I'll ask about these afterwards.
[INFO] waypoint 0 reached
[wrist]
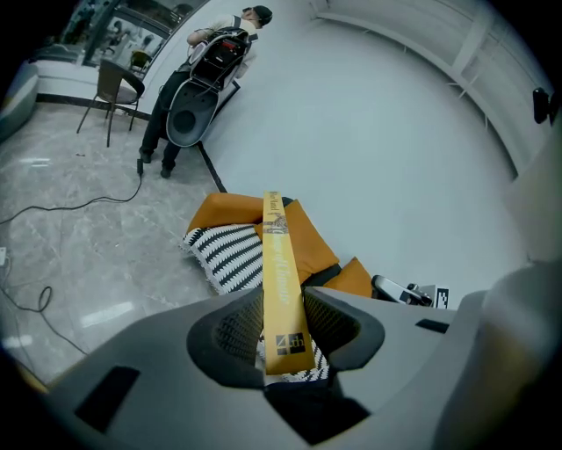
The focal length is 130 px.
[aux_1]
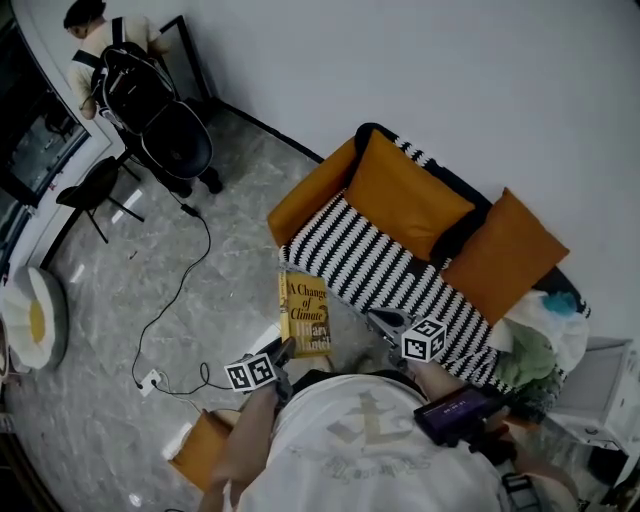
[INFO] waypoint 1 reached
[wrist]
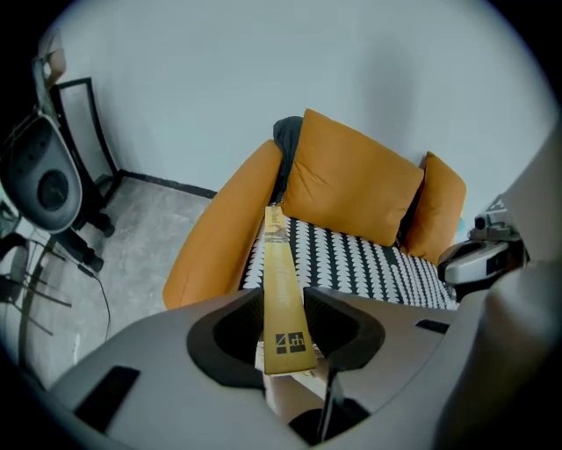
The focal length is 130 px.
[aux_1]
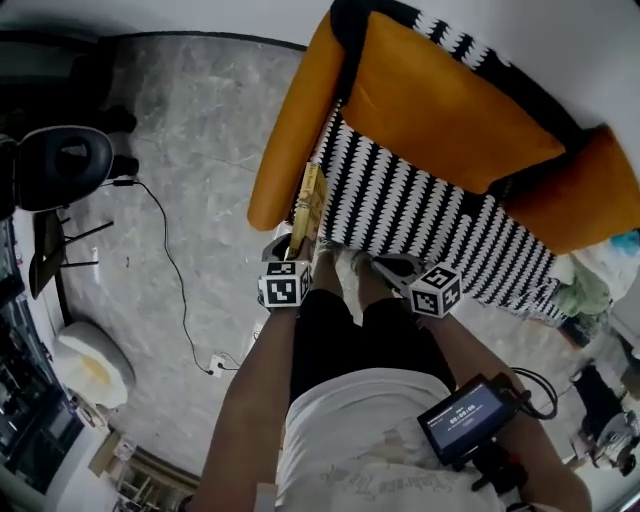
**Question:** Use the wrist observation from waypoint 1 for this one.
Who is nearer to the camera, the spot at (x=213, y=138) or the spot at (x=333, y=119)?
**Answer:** the spot at (x=333, y=119)

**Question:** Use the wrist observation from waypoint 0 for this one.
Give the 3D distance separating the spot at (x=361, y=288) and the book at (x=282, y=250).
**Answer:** 0.945 m

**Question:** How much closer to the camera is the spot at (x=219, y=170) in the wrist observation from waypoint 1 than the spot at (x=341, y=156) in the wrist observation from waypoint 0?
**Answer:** 0.205 m

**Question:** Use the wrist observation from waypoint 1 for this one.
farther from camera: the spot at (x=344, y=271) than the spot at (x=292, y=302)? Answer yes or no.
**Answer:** yes

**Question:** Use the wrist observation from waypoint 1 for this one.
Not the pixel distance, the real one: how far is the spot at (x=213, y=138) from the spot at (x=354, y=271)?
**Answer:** 0.832 m

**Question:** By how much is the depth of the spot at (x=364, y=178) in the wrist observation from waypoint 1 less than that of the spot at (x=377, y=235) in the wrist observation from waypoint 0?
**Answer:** 0.493 m

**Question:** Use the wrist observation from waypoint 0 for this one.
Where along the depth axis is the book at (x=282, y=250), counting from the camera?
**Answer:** 0.132 m

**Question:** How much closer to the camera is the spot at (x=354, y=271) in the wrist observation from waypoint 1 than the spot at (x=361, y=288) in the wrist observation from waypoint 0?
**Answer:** 0.400 m

